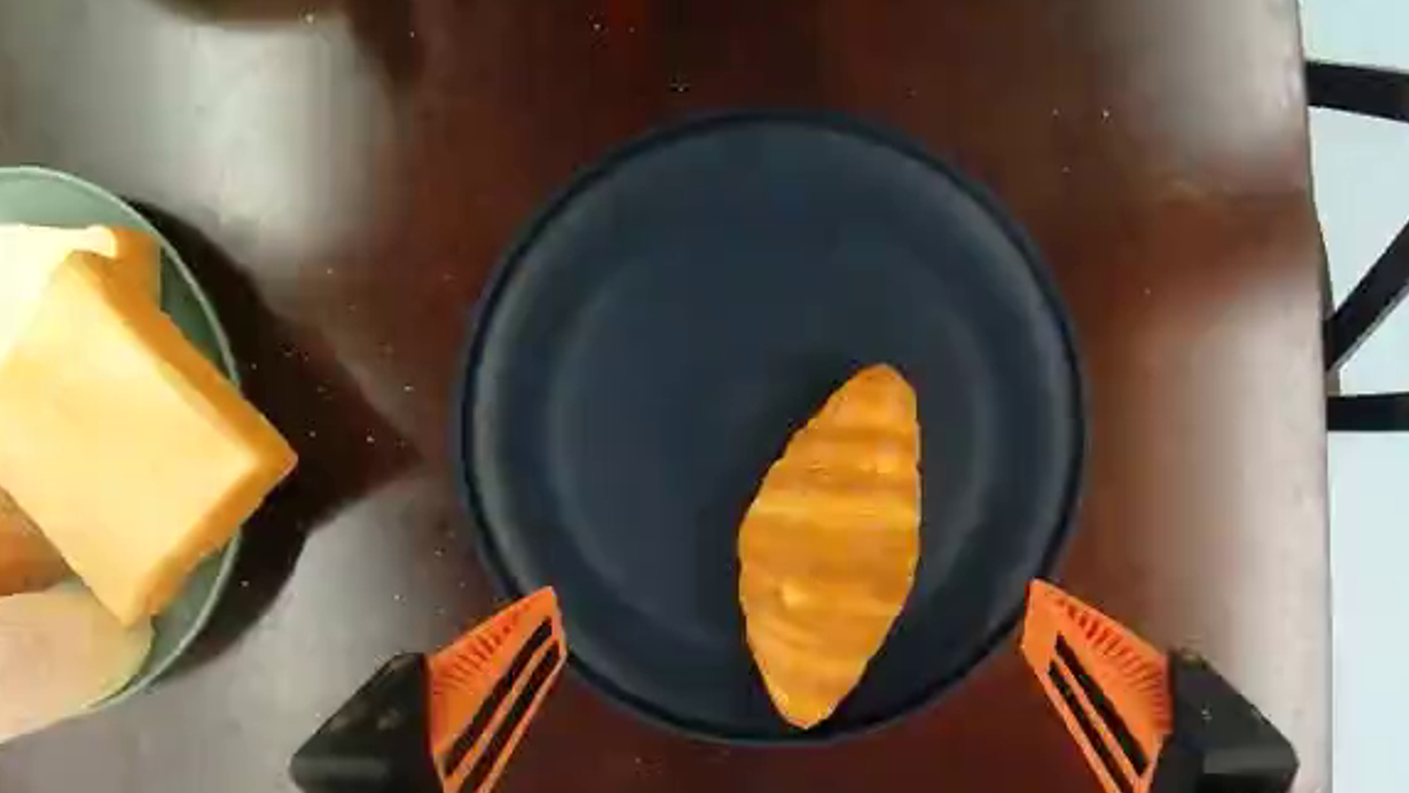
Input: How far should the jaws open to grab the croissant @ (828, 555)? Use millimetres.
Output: 69 millimetres
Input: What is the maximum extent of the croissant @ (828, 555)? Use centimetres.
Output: 12.3 centimetres
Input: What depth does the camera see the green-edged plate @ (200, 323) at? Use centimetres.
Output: 25.6 centimetres
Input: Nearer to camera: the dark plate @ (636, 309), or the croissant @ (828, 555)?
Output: the croissant
